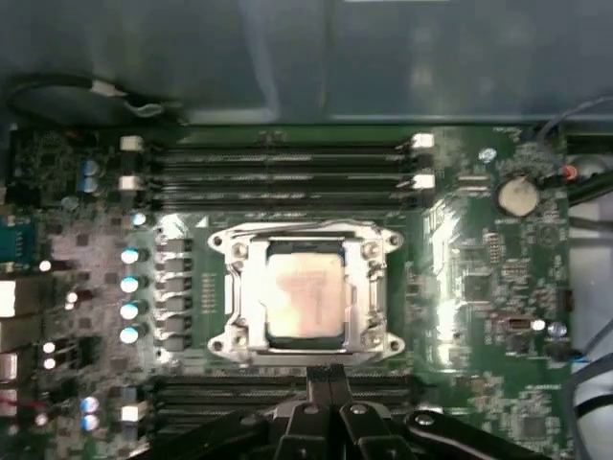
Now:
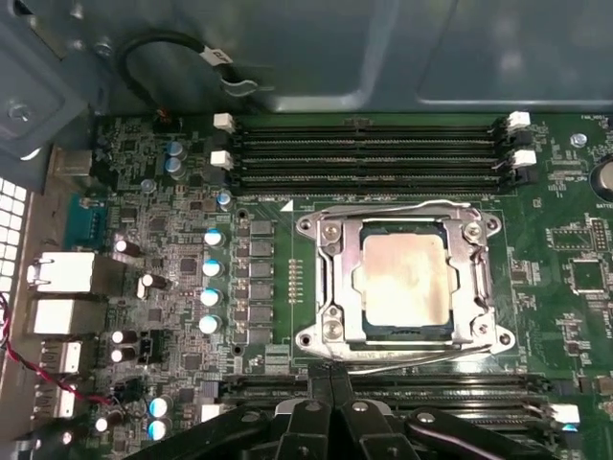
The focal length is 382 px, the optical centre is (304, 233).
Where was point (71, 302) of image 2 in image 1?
[1, 324]
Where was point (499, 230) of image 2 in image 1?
[400, 246]
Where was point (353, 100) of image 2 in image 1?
[264, 114]
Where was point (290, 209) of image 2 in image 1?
[204, 225]
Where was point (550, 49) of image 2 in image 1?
[441, 83]
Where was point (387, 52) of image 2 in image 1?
[278, 85]
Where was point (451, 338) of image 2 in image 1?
[343, 347]
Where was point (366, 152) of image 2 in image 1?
[275, 171]
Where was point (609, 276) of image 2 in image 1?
[497, 289]
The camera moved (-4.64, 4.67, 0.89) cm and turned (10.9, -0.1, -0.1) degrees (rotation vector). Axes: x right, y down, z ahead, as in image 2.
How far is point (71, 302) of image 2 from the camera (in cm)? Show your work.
In image 1: (1, 324)
Lens distortion: small
With the camera's turn undone = (1, 324) rotated by (-10.9, 0.1, 0.1) degrees = (-18, 405)
Shift in y = 405 - 302 = 103 px
Pixels from centre = 405 - 233 = 172 px
Depth = (focal length * move down - pixels from centre * move ahead) / shift = (382 * 4.67 - 172 * 0.89) / 103 = (1783.94 - 153.08) / 103 = 1630.86 / 103 = 15.8 cm
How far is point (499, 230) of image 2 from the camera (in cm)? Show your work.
In image 1: (400, 246)
Lens distortion: small
With the camera's turn undone = (400, 246) rotated by (-10.9, 0.1, 0.1) degrees = (403, 320)
Shift in x = 403 - 499 = -96 px
Pixels from centre = 403 - 304 = 99 px
Depth = (focal length * move right - pixels from centre * move ahead) / shift = (382 * (-4.64) - 99 * 0.89) / (-96) = (-1772.48 - 88.11) / (-96) = -1860.59 / (-96) = 19.4 cm
